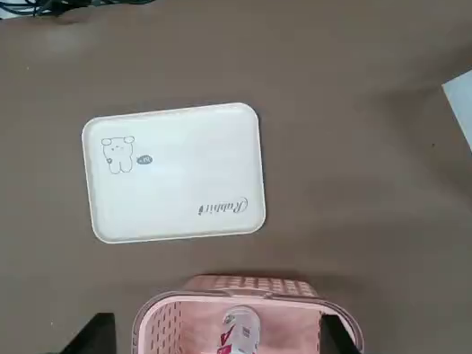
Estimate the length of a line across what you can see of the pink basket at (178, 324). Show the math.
Physical span ≈ 29.6 cm
Edge pixels: (133, 345), (362, 345)
Span in pixels = 362 − 133 = 229 px
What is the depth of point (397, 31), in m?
0.57
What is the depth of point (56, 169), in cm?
62.4
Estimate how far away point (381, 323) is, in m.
0.61
